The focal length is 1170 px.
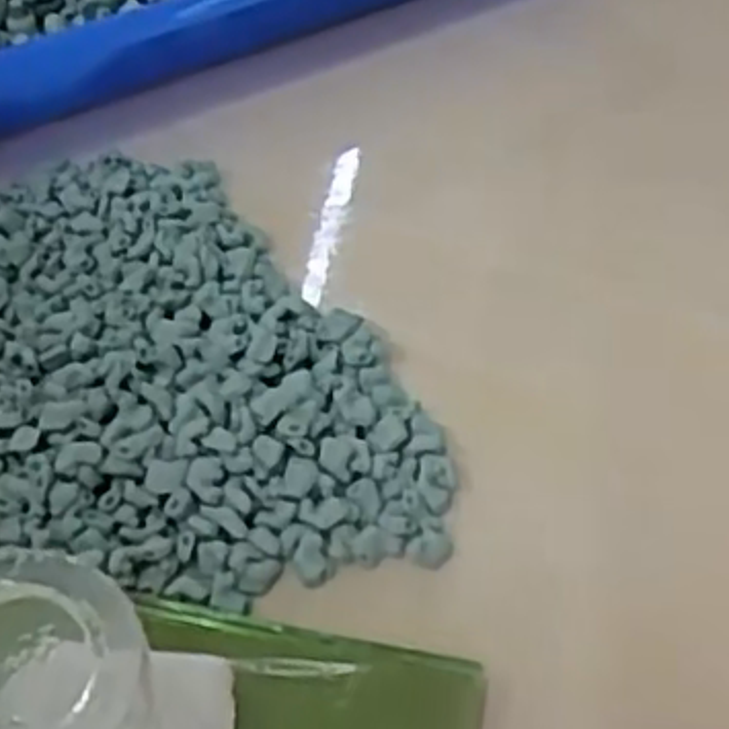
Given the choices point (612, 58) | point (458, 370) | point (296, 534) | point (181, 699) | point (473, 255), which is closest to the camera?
point (181, 699)

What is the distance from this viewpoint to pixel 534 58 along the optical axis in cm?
28.1

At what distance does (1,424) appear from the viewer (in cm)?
18.9

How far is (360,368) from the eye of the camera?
8.08 inches

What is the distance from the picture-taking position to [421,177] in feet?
0.824

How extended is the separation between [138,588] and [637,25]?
19.8cm

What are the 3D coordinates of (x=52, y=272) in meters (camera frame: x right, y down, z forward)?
(-0.059, -0.018, 0.220)

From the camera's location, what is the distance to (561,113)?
266 millimetres

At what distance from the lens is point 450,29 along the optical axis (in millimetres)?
290

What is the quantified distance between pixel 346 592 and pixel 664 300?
0.088m

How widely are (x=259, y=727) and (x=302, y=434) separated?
4.8 centimetres

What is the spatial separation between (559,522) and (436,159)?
9.8 centimetres

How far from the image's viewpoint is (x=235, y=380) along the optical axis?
0.639 feet

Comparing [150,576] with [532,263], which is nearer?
[150,576]

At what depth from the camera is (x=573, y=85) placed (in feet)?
0.899

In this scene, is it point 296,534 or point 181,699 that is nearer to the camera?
point 181,699

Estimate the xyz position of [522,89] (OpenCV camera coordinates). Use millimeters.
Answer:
(37, -64, 271)

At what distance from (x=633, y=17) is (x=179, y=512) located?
0.189 meters

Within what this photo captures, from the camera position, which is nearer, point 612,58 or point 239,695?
point 239,695

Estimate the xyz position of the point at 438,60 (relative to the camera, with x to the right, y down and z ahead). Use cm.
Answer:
(1.8, -7.3, 28.0)

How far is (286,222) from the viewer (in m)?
0.237

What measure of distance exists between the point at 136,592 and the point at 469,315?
0.276 ft

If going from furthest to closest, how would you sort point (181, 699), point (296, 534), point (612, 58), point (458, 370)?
point (612, 58) > point (458, 370) > point (296, 534) > point (181, 699)
